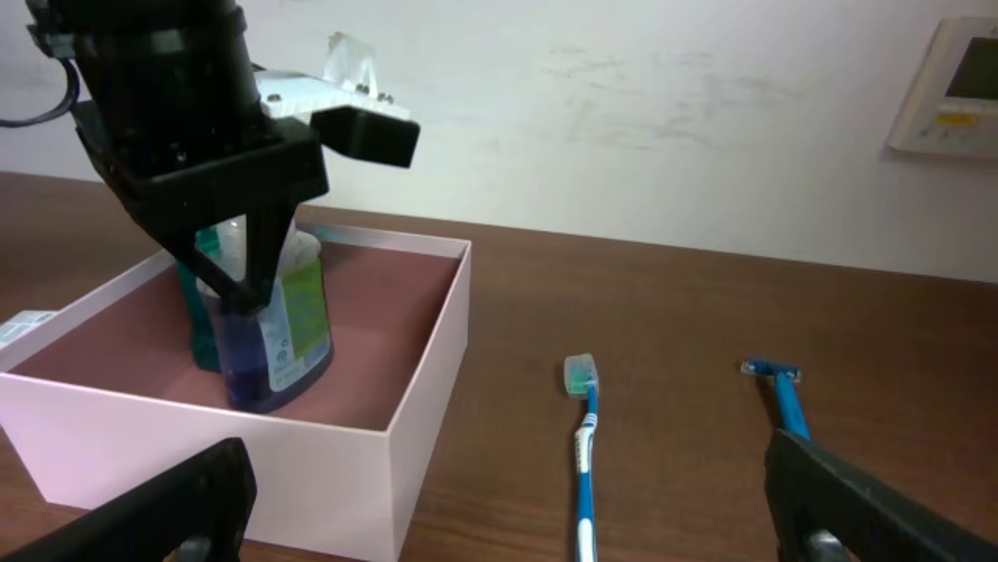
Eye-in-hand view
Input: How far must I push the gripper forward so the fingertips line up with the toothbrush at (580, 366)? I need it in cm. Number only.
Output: 24.3
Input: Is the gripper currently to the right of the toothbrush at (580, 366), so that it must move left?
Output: No.
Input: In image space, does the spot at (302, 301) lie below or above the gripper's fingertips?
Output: Above.
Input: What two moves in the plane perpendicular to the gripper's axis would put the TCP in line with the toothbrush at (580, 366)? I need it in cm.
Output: 6.2 to the right, 14.2 down
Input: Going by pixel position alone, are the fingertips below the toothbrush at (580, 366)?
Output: Yes.
